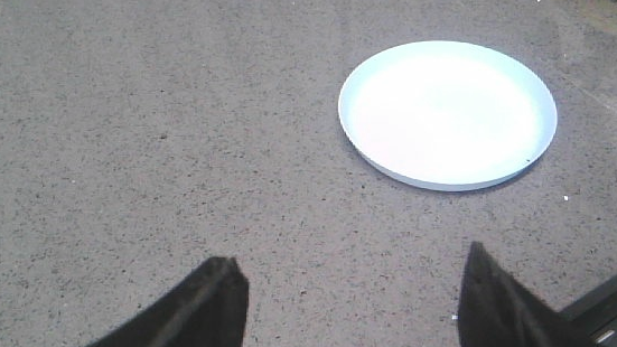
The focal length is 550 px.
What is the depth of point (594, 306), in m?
0.381
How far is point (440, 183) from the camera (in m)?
0.409
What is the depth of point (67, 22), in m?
0.605
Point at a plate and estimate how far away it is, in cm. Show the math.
Pixel: (450, 116)
Opposite edges: (339, 116), (555, 116)
Apparent size = 555 − 339 = 216 px
Real size ≈ 17.9 cm
Depth = focal length × real size ÷ apparent size = 550 × 17.9 ÷ 216 = 45.6 cm
